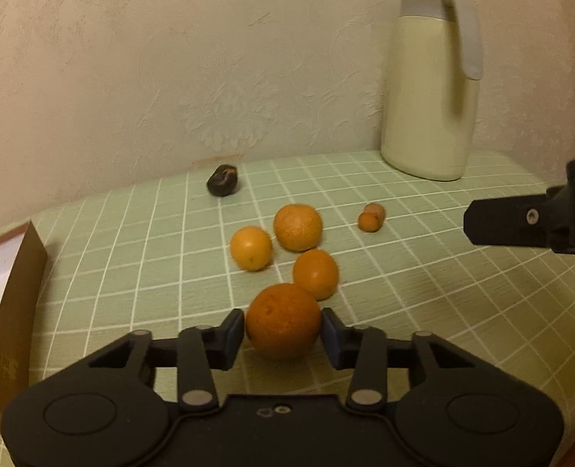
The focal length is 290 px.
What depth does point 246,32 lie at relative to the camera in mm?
307

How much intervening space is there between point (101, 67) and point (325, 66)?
31.1 cm

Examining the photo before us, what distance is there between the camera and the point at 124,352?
80 millimetres

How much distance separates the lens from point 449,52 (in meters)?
0.24

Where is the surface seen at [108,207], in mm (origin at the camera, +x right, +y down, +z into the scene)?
(-221, -35, 306)

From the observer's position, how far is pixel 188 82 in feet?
1.07

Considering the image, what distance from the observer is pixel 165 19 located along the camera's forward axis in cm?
26.6

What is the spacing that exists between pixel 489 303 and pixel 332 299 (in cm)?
12.8

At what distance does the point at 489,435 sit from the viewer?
0.123ft

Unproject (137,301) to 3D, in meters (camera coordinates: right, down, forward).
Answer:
(-0.113, 0.050, 0.191)

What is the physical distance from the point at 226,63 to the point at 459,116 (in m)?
0.30

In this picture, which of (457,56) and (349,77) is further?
(349,77)

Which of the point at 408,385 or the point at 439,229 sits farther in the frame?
the point at 439,229

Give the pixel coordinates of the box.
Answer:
[18,294]

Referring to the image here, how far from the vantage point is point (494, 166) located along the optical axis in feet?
1.35

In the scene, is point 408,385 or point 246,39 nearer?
point 408,385

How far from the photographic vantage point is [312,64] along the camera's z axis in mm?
352

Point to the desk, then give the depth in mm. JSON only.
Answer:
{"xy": [424, 294], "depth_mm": 192}

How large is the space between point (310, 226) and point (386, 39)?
0.35 metres
